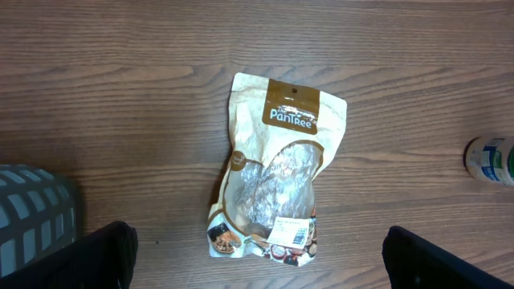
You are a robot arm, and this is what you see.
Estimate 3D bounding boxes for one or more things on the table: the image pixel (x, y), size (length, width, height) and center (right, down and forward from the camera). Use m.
white brown food pouch: [283, 136], [0.218, 0.146, 0.041], [0.023, 0.032, 0.326] m

